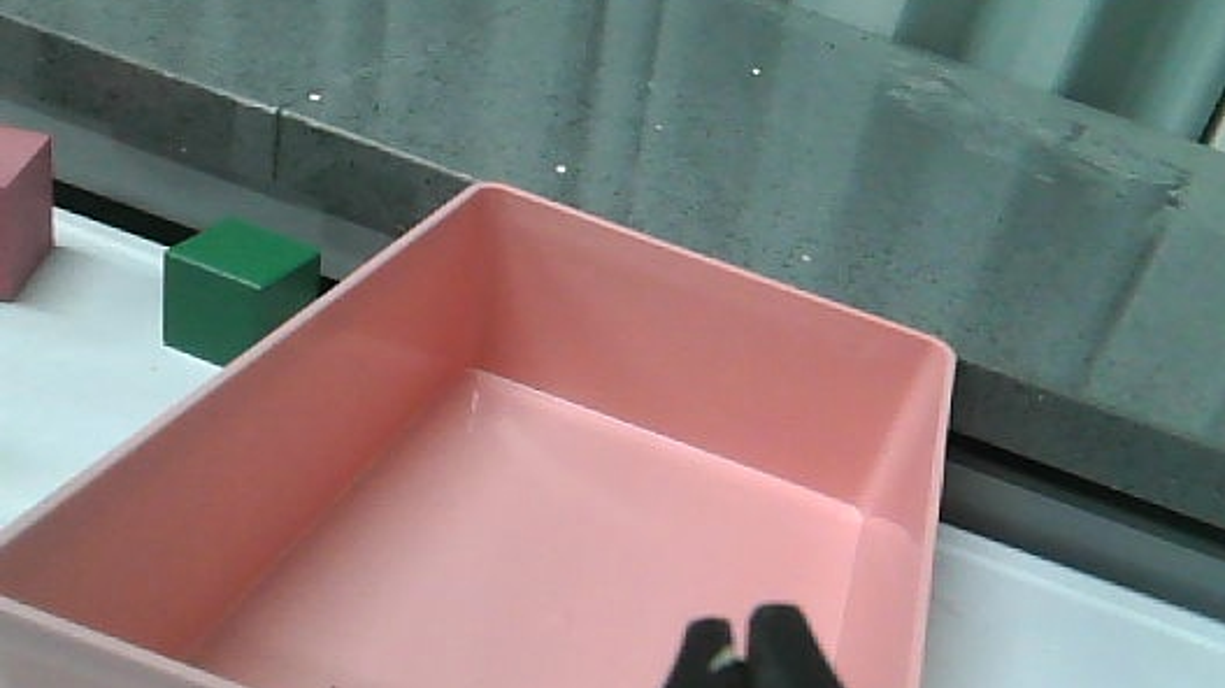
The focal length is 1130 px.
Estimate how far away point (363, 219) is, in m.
0.577
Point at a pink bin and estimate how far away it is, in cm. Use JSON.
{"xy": [342, 633], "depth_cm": 40.9}
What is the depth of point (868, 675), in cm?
38.9
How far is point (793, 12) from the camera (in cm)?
106.3
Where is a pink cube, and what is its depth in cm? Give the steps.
Pixel: (24, 147)
Edges: (26, 131), (26, 280)
Apparent span = 280 - 131 = 149 px
Actual span ≈ 6.9 cm
Depth = focal length · actual span / apparent span = 1130 · 6.9 / 149 = 52.3 cm
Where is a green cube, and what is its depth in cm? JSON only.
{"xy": [240, 275], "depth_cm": 51.0}
